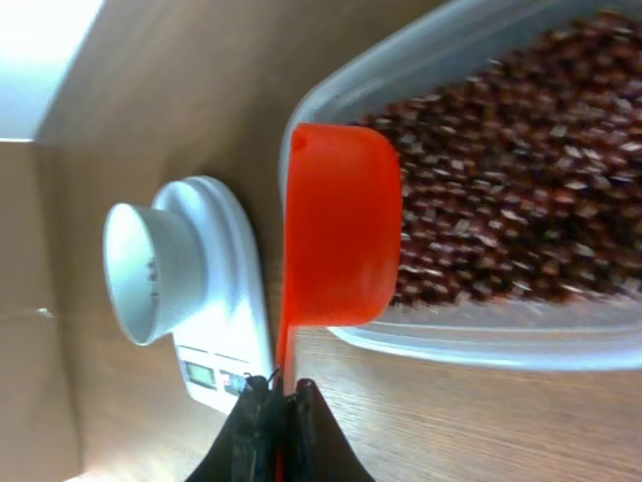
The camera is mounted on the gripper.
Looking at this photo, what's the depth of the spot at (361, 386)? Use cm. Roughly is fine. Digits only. 30
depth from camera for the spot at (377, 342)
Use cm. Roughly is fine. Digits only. 18
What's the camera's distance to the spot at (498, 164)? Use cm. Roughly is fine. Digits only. 17
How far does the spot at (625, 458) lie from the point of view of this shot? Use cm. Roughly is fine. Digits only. 19
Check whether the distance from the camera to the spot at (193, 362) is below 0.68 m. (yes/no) yes
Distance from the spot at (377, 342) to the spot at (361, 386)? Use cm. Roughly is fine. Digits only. 13
